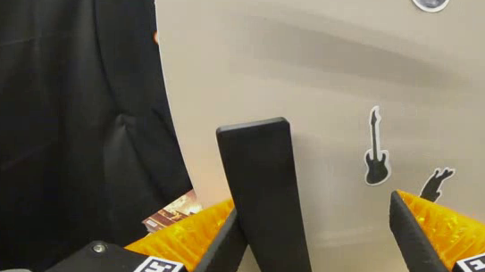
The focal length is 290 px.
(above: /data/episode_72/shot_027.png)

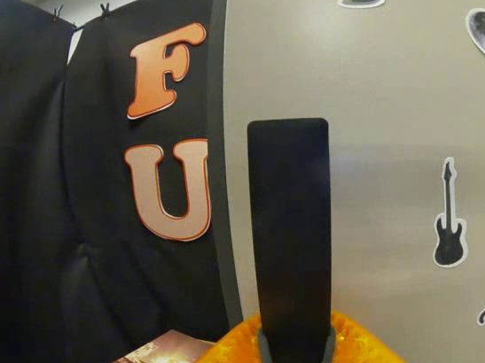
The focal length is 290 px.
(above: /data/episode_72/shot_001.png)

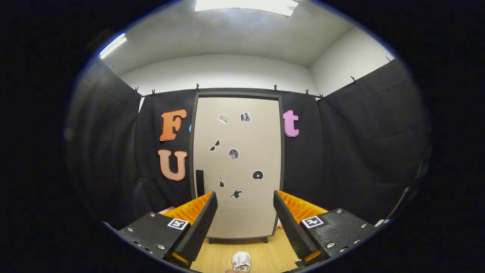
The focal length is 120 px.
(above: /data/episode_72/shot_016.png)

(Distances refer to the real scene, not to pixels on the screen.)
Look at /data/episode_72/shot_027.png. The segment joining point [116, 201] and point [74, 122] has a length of 325 millimeters.
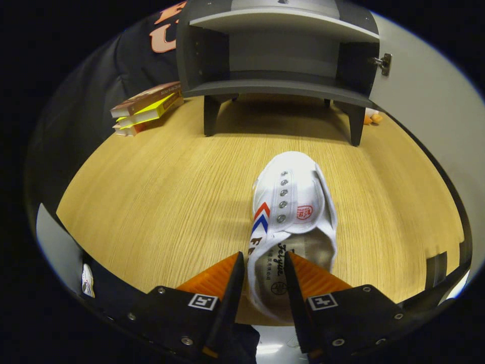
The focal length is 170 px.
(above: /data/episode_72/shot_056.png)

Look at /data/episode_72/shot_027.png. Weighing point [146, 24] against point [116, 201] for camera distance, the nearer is point [146, 24].
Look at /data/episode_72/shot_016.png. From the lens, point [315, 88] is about 1388 millimeters away.
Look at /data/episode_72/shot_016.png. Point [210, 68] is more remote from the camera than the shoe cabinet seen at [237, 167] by 757 millimeters.
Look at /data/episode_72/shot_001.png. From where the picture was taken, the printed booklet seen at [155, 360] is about 502 millimeters away.
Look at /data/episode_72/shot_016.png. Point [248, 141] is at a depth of 449 millimeters.
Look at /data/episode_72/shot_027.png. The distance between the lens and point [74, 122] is 848 millimeters.
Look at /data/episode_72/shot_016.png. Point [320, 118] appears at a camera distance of 1094 millimeters.
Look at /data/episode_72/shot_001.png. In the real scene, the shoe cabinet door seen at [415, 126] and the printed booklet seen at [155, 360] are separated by 677 millimeters, point to point.
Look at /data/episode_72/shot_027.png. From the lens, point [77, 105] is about 850 millimeters away.
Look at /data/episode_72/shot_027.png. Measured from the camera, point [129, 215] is 969 millimeters away.
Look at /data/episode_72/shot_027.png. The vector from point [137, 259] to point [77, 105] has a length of 920 millimeters.
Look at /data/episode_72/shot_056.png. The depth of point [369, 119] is 331 millimeters.
